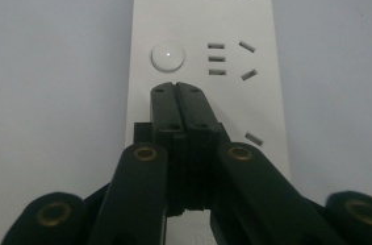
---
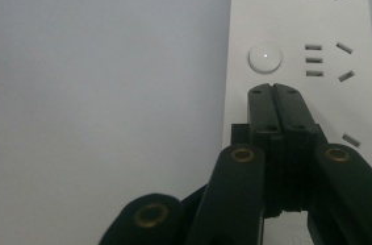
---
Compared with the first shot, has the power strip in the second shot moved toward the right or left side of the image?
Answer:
Right
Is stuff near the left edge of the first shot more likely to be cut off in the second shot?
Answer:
No
